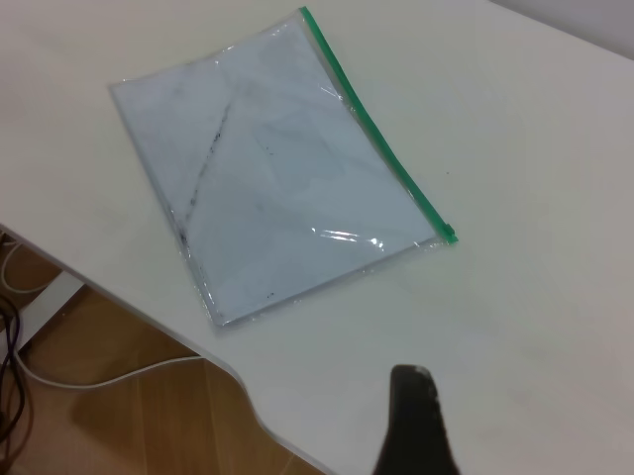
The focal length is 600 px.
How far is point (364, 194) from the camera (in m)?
0.584
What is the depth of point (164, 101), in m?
0.635
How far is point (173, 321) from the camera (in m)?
0.504
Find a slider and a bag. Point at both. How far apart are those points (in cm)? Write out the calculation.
Slider: at (449, 236), depth ≈ 56.3 cm
Bag: at (277, 178), depth ≈ 58.9 cm
Gap across the image ≈ 17.1 cm
Depth gap = 58.9 - 56.3 = 2.6 cm
Straight-line distance = √(gap across the image² + depth gap²) = √(17.1² + 2.6²) = 17.3 cm
